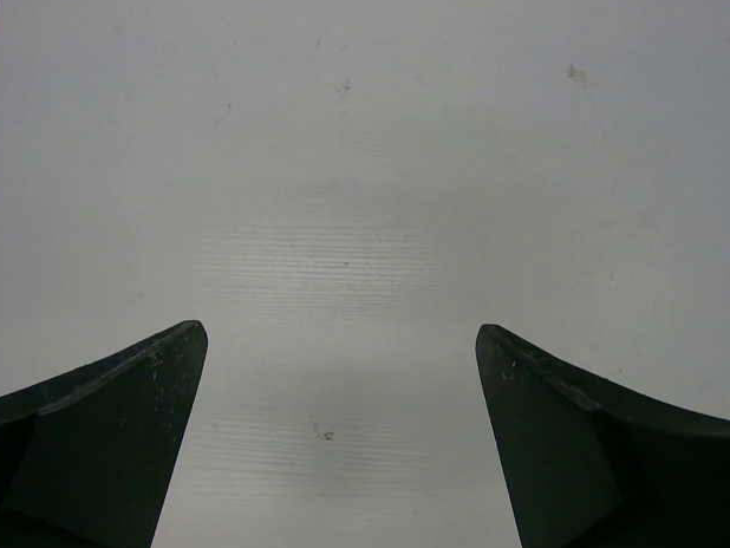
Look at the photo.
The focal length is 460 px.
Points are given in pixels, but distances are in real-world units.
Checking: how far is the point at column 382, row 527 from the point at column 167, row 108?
36.1 centimeters.
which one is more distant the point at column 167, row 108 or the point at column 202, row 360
The point at column 167, row 108.
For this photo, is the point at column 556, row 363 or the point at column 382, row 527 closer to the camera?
The point at column 556, row 363.
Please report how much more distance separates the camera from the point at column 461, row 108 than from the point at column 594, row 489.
30.0 centimeters.
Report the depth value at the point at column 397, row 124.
37.2 centimeters.
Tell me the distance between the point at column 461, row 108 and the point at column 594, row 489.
34.8 centimeters.
